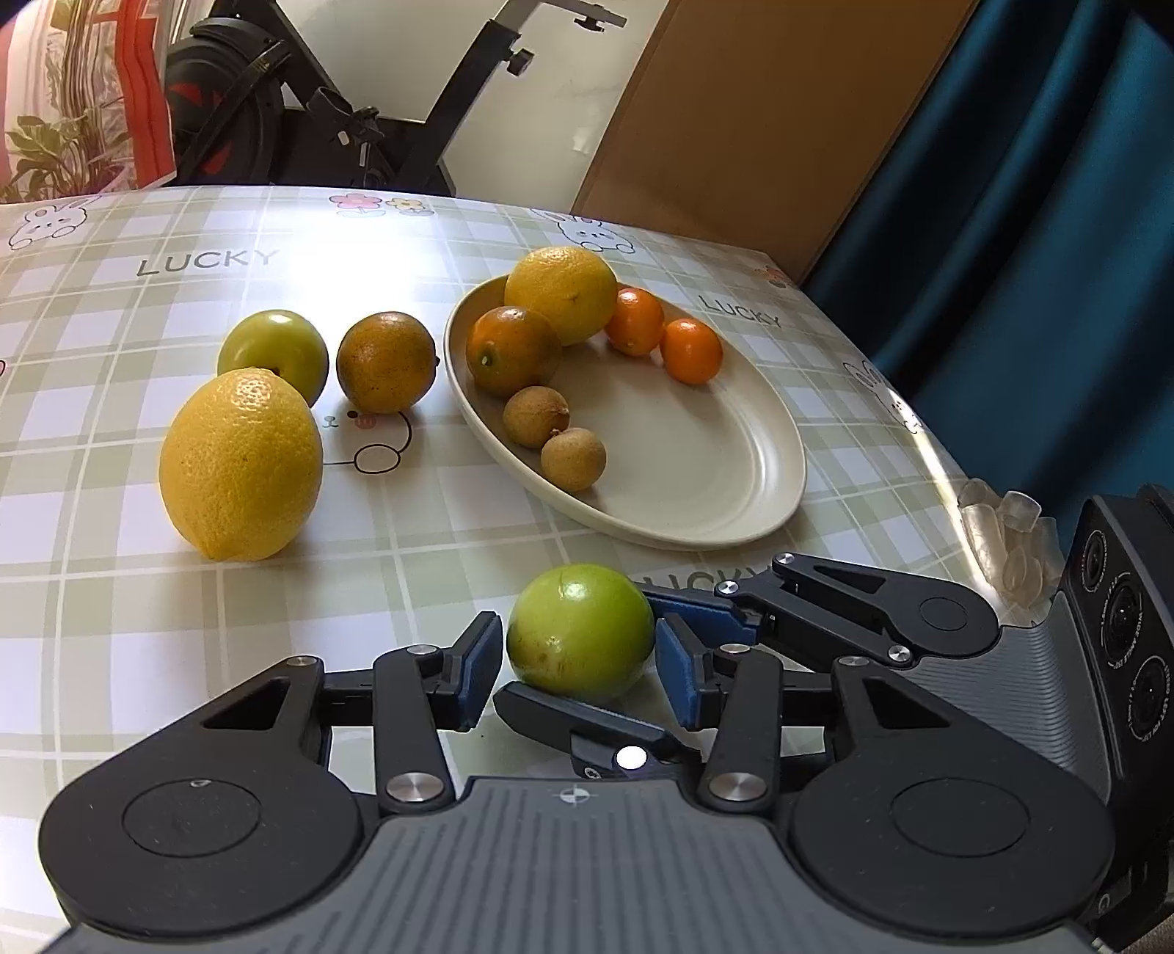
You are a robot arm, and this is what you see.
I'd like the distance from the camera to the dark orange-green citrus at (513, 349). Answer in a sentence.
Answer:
The depth of the dark orange-green citrus at (513, 349) is 222 millimetres.
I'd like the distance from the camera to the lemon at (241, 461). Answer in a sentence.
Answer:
The depth of the lemon at (241, 461) is 128 millimetres.
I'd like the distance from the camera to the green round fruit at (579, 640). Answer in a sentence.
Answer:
The depth of the green round fruit at (579, 640) is 138 millimetres.
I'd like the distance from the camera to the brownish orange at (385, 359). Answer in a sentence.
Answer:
The depth of the brownish orange at (385, 359) is 197 millimetres.
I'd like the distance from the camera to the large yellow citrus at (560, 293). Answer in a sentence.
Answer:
The depth of the large yellow citrus at (560, 293) is 249 millimetres.
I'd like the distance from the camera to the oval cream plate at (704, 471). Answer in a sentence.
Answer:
The depth of the oval cream plate at (704, 471) is 270 millimetres.
